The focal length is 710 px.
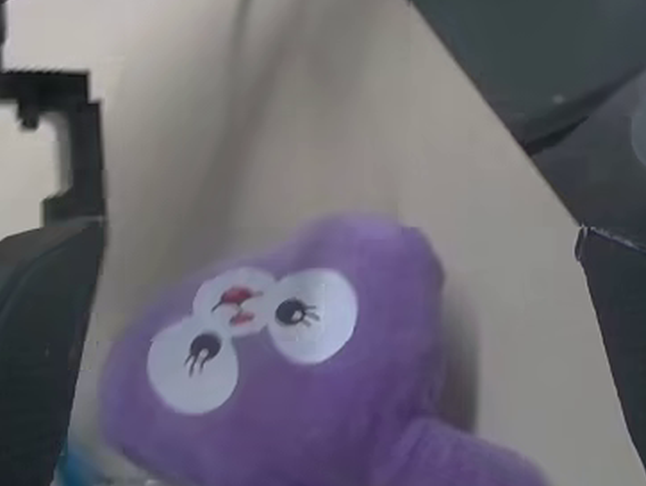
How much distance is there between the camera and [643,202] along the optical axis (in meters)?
0.38

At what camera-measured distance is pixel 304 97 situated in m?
0.32

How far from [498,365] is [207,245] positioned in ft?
0.40

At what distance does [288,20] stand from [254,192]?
107 millimetres

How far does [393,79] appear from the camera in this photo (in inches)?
12.27

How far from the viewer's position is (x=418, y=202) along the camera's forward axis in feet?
0.89

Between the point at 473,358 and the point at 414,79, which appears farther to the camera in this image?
the point at 414,79

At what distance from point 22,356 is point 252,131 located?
9.75 inches

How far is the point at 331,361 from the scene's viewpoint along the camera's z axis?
18.6 cm

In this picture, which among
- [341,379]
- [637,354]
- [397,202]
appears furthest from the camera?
[397,202]

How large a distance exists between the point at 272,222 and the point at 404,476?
0.12m

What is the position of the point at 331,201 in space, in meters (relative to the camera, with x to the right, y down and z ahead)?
(0.003, -0.017, 0.280)

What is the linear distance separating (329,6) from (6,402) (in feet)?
1.02

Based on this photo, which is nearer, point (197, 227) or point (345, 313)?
point (345, 313)

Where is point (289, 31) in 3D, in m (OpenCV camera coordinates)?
(-0.017, -0.105, 0.342)

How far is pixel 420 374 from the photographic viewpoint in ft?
0.63

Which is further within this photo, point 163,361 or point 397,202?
point 397,202

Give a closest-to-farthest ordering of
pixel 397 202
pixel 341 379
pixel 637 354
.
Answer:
1. pixel 637 354
2. pixel 341 379
3. pixel 397 202

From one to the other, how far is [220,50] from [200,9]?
3.8 cm

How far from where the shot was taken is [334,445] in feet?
0.60

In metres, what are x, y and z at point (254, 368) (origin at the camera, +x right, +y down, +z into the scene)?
(-0.018, 0.033, 0.188)

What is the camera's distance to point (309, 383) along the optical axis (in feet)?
0.60

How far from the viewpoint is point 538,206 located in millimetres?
260
